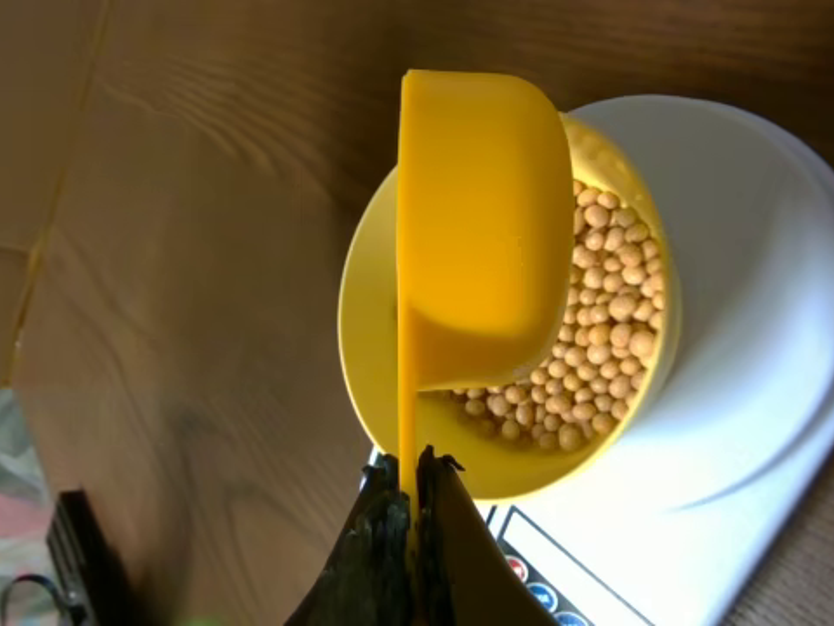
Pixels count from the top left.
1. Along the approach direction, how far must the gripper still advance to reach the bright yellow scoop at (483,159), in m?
0.026
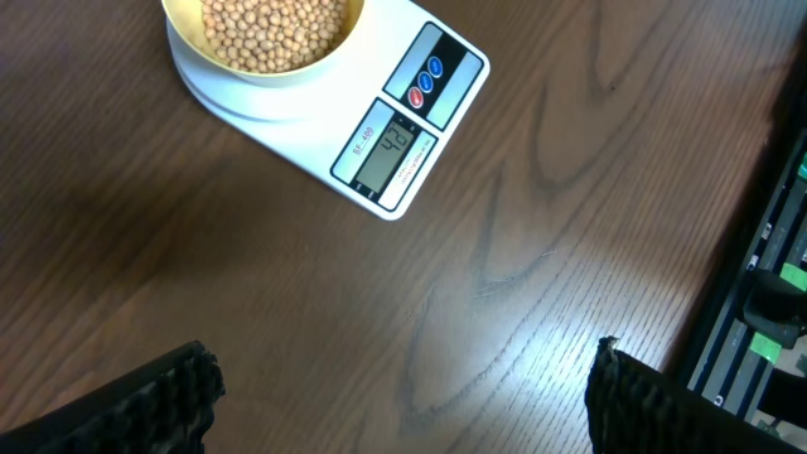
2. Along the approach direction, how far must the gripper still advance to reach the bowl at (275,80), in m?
0.189
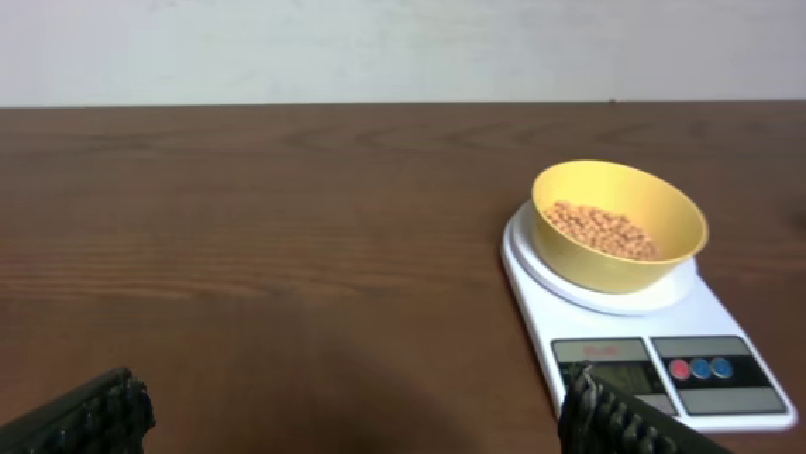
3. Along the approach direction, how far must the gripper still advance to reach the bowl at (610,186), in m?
0.289
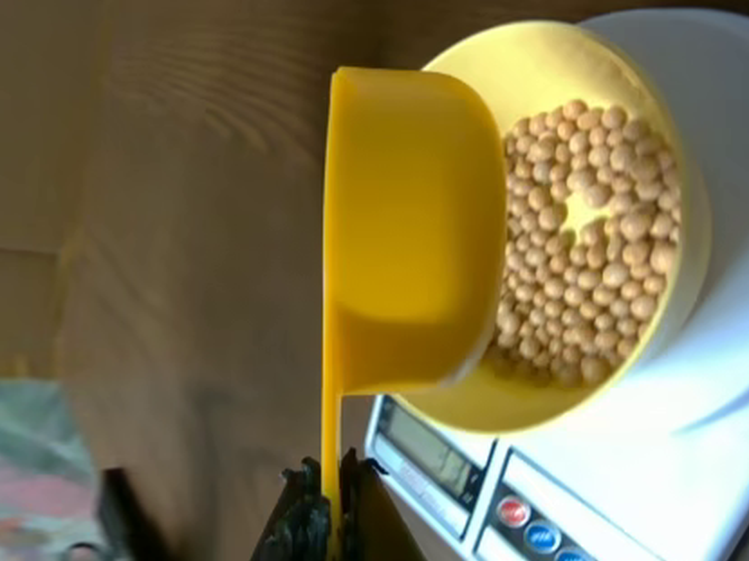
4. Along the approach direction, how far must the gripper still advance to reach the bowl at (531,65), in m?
0.117
